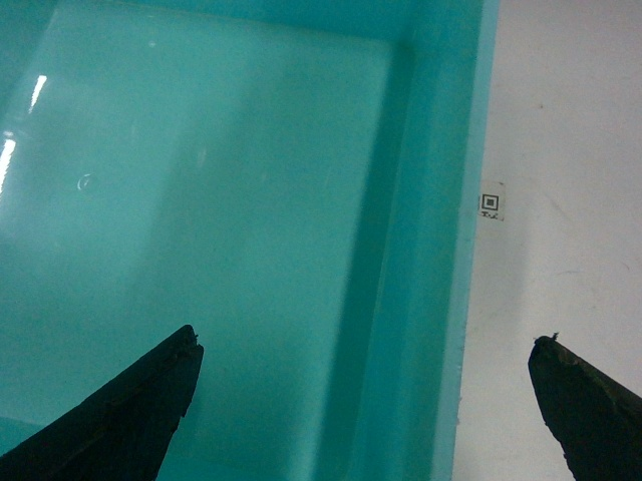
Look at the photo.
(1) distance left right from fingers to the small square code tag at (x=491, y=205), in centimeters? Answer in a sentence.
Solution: The lateral offset of the small square code tag at (x=491, y=205) from the gripper fingertips is 6.8 cm to the right.
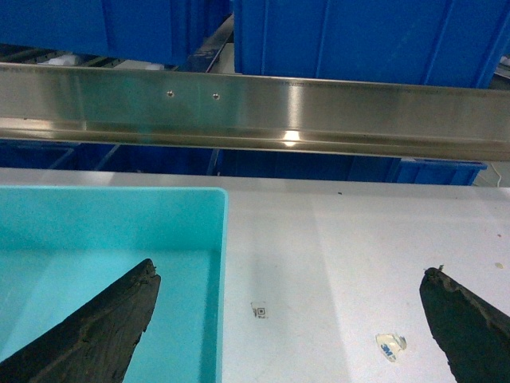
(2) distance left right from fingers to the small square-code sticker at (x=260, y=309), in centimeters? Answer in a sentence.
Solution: The lateral offset of the small square-code sticker at (x=260, y=309) from the gripper fingertips is 1.3 cm to the left.
